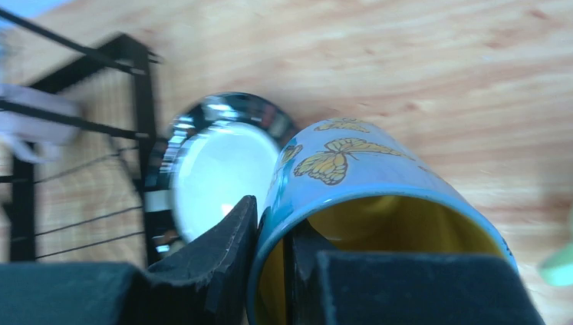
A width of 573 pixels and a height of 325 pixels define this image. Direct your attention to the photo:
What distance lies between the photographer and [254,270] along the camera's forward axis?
0.329ft

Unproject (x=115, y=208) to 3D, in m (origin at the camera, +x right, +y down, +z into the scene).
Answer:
(-0.271, 0.073, 0.515)

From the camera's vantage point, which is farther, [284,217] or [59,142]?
[59,142]

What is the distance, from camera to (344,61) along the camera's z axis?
1.291ft

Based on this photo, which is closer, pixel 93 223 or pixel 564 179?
pixel 564 179

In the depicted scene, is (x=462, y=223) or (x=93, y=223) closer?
(x=462, y=223)

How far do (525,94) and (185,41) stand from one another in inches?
17.43

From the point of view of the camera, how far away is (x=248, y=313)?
0.103 m

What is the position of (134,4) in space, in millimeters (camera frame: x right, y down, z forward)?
(-261, -270, 560)

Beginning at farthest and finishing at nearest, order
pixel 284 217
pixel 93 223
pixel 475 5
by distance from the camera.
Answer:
1. pixel 93 223
2. pixel 475 5
3. pixel 284 217

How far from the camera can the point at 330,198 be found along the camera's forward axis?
95 mm

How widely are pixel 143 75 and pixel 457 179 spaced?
16.54 inches

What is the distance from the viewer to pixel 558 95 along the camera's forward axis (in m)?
0.305

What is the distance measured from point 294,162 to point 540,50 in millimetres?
317

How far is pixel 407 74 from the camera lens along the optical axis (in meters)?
0.362

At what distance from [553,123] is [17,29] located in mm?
957

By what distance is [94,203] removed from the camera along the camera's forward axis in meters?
0.535

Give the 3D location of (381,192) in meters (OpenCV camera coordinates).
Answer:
(0.027, 0.009, 0.094)

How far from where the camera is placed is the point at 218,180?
0.392 metres

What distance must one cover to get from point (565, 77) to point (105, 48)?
0.568m

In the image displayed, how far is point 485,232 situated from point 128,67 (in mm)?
482

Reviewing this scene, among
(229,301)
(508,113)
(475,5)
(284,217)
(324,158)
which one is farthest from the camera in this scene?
(475,5)

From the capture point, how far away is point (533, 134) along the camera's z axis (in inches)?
12.15
